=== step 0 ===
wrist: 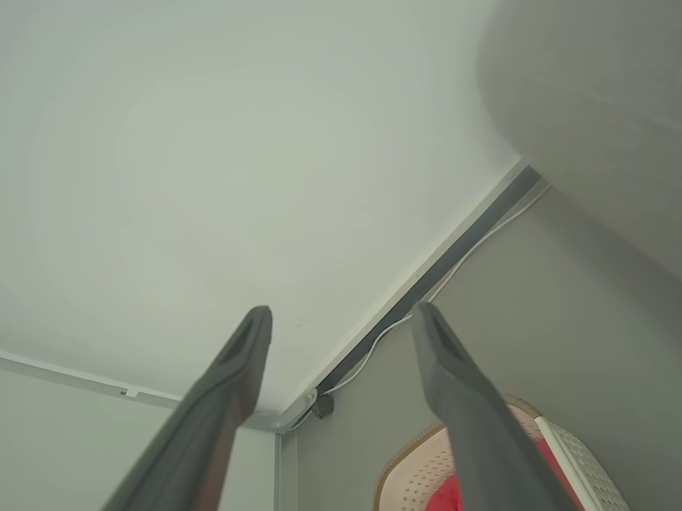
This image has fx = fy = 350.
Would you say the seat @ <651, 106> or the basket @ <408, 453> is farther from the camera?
the basket

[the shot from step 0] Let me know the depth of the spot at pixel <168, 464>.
roughly 5.8 centimeters

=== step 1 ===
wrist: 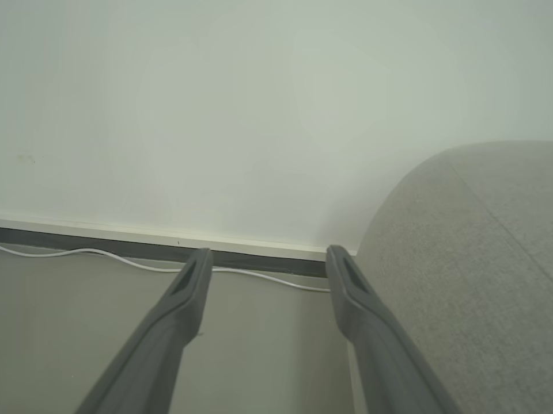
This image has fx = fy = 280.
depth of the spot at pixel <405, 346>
roughly 6.6 centimeters

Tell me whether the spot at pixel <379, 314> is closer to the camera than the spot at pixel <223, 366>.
yes

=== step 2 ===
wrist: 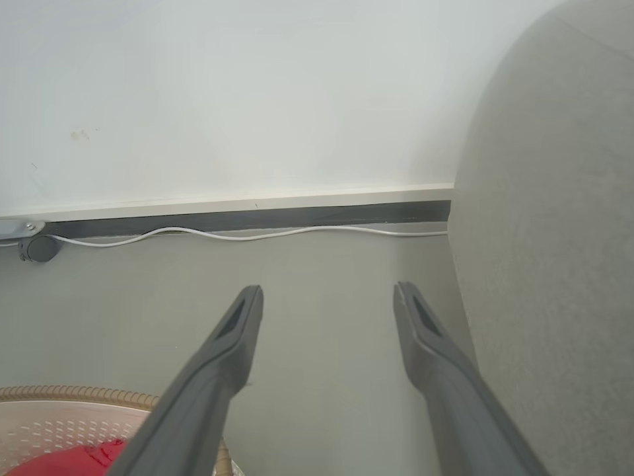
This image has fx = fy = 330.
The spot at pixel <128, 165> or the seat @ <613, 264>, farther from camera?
the spot at pixel <128, 165>

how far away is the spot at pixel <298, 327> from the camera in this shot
roughly 46.1 centimeters

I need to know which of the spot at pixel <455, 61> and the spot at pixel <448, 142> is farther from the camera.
the spot at pixel <448, 142>

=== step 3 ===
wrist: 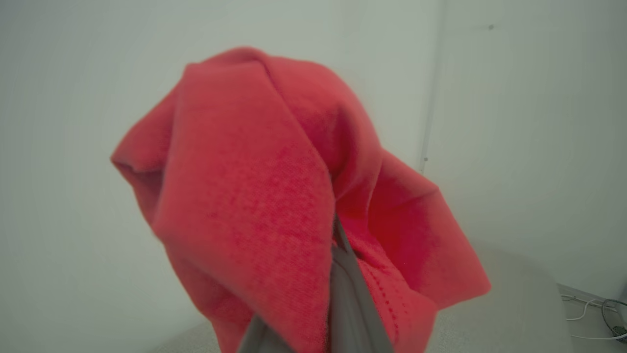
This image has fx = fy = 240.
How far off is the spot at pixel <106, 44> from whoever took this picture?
roughly 30.5 centimeters

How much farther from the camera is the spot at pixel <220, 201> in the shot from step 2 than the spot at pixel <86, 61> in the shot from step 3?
30.7 centimeters

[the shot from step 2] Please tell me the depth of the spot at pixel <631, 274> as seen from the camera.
roughly 11.9 centimeters

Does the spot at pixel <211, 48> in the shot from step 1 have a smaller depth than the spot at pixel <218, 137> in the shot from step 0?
yes

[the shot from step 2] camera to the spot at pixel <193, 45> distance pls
roughly 43.2 centimeters

